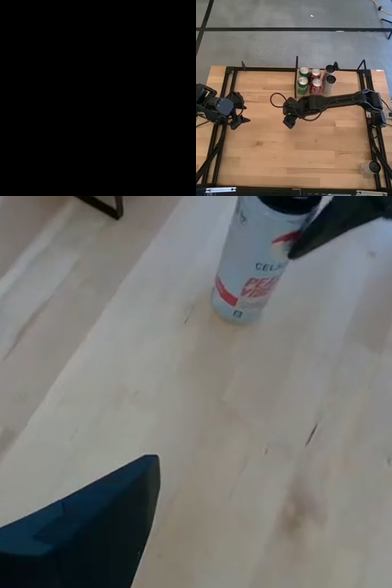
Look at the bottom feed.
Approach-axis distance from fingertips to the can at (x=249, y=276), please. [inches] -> About 9 inches.
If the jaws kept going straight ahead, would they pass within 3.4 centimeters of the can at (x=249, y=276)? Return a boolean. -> False
